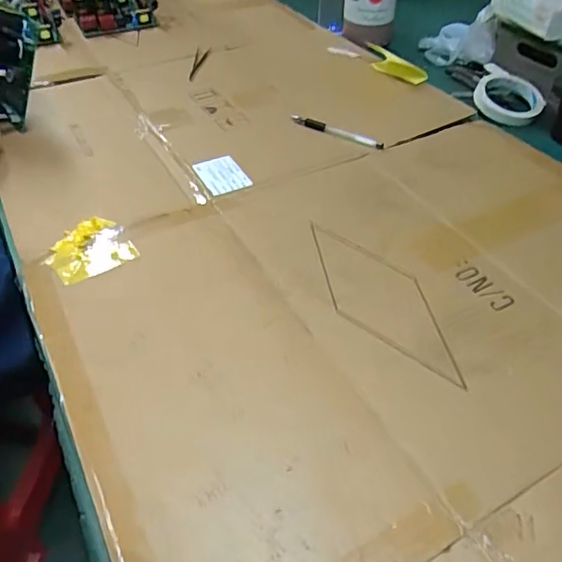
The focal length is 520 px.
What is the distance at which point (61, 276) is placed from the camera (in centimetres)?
49.0

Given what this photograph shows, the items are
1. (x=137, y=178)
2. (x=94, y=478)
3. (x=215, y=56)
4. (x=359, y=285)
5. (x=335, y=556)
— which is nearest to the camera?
(x=335, y=556)

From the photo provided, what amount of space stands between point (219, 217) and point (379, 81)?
1.365 ft

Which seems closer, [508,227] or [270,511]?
[270,511]

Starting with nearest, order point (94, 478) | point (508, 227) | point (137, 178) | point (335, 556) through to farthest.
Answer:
point (335, 556) → point (94, 478) → point (508, 227) → point (137, 178)

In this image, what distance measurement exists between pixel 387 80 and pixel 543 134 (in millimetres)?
245

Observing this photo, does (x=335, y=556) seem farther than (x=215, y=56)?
No

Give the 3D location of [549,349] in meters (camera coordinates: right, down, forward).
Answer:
(0.232, 0.059, 0.448)

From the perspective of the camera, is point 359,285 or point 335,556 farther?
point 359,285

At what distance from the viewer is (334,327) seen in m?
0.46

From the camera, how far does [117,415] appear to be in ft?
1.28

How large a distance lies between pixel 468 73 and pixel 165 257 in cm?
64.9

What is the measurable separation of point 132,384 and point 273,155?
1.228ft

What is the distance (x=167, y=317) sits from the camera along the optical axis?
17.54 inches

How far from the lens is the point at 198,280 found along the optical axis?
1.564ft

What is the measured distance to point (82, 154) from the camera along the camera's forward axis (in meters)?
0.64

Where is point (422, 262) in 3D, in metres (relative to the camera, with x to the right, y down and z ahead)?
(0.139, -0.018, 0.510)

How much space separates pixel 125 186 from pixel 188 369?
325 millimetres

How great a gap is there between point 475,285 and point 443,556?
25.6 cm

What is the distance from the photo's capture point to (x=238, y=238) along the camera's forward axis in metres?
0.54

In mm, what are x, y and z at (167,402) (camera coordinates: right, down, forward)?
(-86, 92, 393)

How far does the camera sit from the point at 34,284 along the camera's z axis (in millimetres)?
490

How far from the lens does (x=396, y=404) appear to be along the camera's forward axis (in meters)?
0.40
